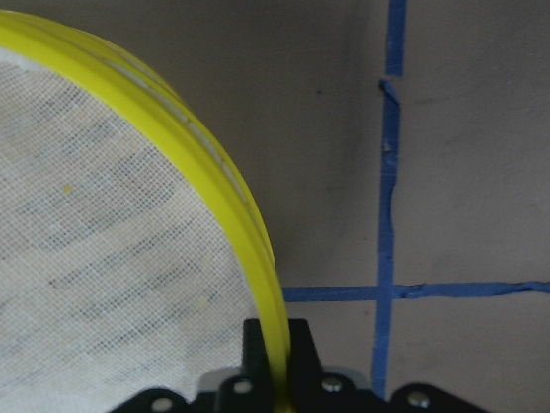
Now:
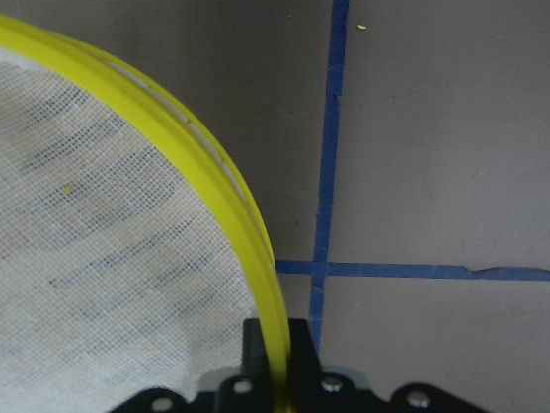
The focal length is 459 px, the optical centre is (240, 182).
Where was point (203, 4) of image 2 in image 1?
out of view
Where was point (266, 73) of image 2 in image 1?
out of view
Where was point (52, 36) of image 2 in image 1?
moved
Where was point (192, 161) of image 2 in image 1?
moved
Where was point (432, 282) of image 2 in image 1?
out of view
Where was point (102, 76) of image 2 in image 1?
moved
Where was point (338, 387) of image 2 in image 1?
on the gripper
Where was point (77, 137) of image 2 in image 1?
moved
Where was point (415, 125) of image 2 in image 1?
out of view
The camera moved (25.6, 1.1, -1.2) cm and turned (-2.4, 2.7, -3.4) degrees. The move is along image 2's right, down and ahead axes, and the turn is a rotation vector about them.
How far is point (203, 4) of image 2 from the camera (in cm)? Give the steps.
In image 1: out of view, so can't triangulate
Depth ≈ 27.5 cm
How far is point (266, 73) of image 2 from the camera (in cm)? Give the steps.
In image 1: out of view, so can't triangulate
Depth ≈ 28.6 cm
